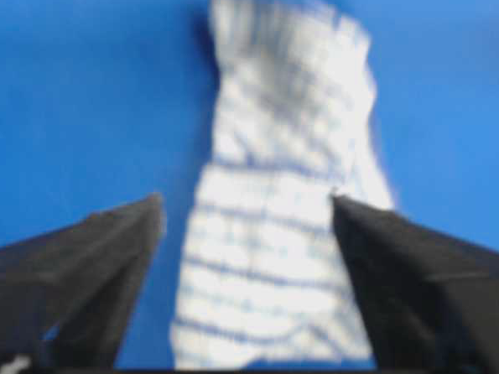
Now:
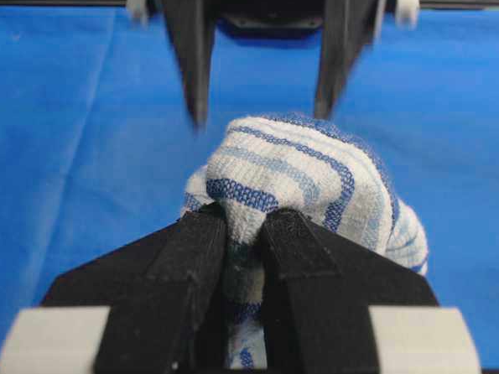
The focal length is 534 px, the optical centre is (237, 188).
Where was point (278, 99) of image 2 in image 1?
out of view
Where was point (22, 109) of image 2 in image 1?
out of view
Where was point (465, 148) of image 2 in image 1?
out of view
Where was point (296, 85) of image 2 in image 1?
out of view
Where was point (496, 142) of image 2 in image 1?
out of view
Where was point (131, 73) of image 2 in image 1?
out of view
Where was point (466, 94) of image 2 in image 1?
out of view
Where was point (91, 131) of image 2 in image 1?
out of view
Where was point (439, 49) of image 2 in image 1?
out of view
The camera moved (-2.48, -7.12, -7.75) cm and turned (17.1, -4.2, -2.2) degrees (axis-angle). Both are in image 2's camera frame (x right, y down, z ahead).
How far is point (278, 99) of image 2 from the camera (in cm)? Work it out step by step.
In image 1: out of view, so can't triangulate
Depth ≈ 55.3 cm
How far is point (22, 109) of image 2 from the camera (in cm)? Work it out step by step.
In image 1: out of view, so can't triangulate
Depth ≈ 55.3 cm
